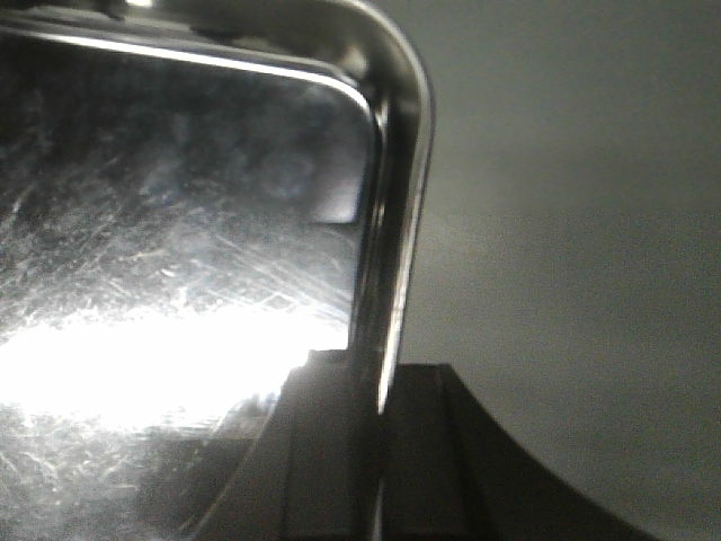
Work out how much farther the point at (207, 357) lies from the camera than the point at (310, 448) does. Give it in centimetres. Answer in JSON.
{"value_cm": 5.3}
So how far away from us is the point at (345, 410) in this picture, in centimetres? Answer in JSON.
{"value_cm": 9.8}
What depth would a depth sensor at the camera report for the point at (28, 247), in centimetres? Answer in JSON.
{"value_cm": 14.0}
Quick one: depth of the point at (237, 85), in centimetres? Answer in JSON.
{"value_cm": 14.4}
What distance is the point at (45, 452) from the camera at, in centimetres? Answer in JSON.
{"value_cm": 14.0}
For this image, determine the depth of the point at (390, 127). Give it in centimetres. Answer in JSON.
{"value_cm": 14.4}
If I drew a straight line from the point at (45, 452) to the point at (390, 127), how long would it be, in centimetres? Answer in JSON.
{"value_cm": 11.9}
How much is the distance from the point at (310, 448) to the point at (237, 85), in centimetres? Answer in JSON.
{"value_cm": 9.5}
